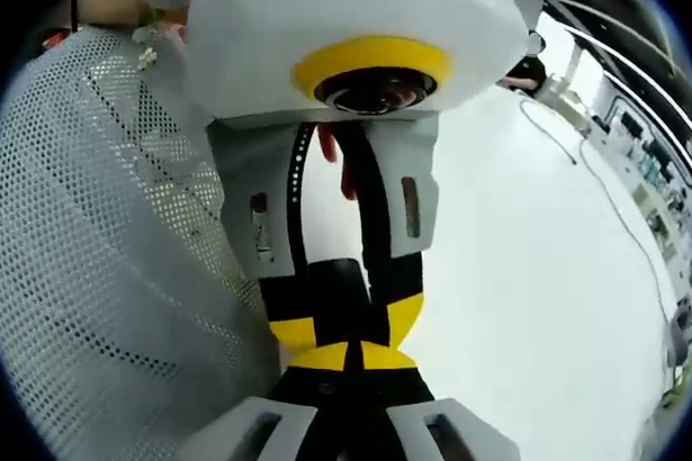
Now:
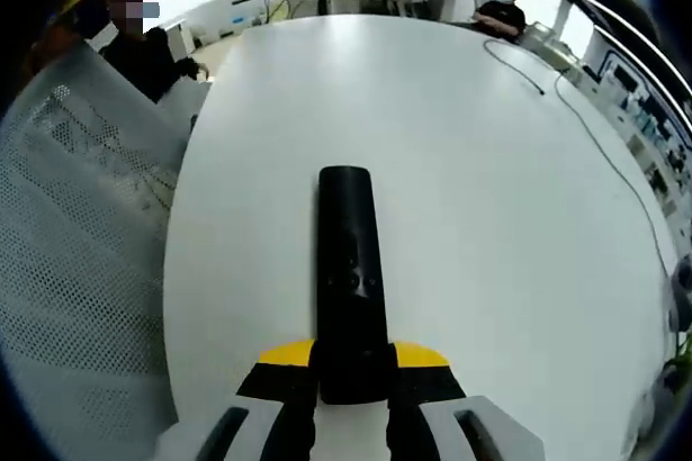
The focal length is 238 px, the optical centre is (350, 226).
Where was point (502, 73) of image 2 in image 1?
[542, 143]
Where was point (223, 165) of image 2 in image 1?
[334, 227]
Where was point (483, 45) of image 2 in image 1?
[519, 106]
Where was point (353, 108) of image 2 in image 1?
[448, 182]
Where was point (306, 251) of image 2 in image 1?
[441, 329]
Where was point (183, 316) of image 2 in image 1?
hidden
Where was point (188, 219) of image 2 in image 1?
hidden
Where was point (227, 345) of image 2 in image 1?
hidden
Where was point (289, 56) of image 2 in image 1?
hidden
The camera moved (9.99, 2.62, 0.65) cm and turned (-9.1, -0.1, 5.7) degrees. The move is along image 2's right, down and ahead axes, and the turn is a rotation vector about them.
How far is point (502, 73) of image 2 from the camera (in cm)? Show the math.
Same point in image 1: (542, 143)
Lens distortion: too large to triangulate
Estimated depth ~ 34.1 cm
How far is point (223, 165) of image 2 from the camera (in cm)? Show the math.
Same point in image 1: (334, 227)
Lens distortion: too large to triangulate
Estimated depth ~ 18.7 cm
